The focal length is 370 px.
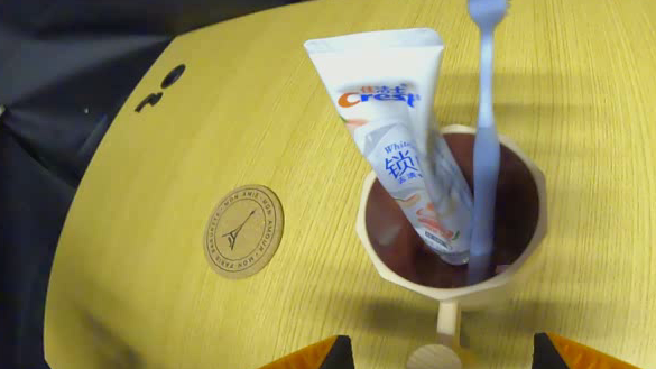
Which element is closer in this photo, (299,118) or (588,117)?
(588,117)

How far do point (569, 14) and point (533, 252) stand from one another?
305 millimetres

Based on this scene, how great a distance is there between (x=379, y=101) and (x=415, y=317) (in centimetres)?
16.0

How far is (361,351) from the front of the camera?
0.695 ft

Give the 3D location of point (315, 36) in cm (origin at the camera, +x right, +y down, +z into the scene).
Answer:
(-2.5, -20.0, 40.4)

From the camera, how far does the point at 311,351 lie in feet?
0.423

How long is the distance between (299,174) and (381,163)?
18.0cm

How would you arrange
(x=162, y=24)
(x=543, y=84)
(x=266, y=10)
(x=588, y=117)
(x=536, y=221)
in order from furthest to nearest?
(x=162, y=24) > (x=266, y=10) > (x=543, y=84) > (x=588, y=117) > (x=536, y=221)

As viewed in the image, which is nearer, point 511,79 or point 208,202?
point 511,79

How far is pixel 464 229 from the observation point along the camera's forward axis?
0.521 feet

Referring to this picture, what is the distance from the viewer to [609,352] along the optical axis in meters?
0.135

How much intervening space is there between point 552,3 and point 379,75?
311 mm

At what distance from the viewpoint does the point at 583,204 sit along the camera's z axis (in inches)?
7.13

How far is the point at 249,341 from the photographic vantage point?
0.841 ft

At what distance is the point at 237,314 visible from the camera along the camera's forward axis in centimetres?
27.3

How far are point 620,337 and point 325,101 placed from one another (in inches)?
12.57

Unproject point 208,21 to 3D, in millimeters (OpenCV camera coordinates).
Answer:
(-231, -311, 551)

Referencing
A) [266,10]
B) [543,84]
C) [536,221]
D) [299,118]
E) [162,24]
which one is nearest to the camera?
[536,221]

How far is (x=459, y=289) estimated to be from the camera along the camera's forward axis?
11.3cm

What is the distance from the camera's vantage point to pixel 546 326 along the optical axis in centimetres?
16.2

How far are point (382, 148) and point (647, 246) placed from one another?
0.580ft

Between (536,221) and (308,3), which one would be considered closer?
(536,221)

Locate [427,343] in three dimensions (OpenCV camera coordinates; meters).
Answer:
(0.055, 0.111, 0.194)
